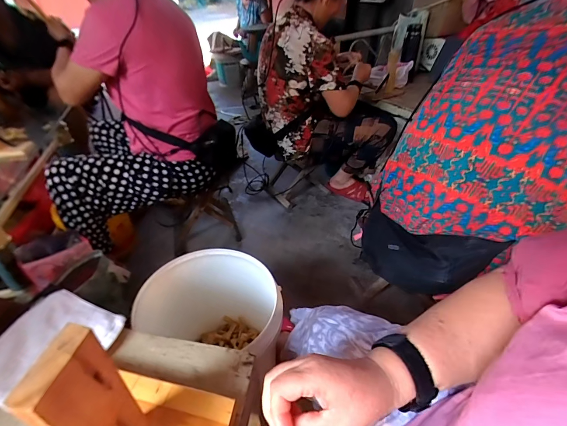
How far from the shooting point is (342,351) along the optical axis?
42.8 cm

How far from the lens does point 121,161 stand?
35.35 inches

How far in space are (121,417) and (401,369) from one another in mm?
268

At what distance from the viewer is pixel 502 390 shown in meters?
0.224

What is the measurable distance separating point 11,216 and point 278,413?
4.216ft

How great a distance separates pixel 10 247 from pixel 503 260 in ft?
3.931

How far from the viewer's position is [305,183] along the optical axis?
1.490 m

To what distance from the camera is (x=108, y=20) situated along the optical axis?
76.4cm

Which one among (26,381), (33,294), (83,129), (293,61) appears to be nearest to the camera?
(26,381)

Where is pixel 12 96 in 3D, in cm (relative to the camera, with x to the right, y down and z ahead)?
(-119.3, -51.0, 126.6)

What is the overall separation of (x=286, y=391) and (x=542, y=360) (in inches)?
7.57

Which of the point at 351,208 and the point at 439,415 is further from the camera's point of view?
the point at 351,208

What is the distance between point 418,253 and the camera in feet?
2.146

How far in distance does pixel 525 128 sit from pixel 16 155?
4.371 ft

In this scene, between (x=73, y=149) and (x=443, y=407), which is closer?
(x=443, y=407)

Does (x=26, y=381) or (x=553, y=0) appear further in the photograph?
(x=553, y=0)

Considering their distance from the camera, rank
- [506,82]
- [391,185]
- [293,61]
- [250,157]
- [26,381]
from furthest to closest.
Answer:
[250,157]
[293,61]
[391,185]
[506,82]
[26,381]

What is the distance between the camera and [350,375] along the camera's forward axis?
0.284 m

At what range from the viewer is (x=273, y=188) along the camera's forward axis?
4.921 feet

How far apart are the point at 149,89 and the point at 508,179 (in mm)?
881

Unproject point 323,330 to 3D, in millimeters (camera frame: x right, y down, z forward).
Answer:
(57, 174, 451)

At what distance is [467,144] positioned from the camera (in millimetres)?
586

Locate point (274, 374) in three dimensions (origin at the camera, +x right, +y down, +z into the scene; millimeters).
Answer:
(-10, 158, 294)
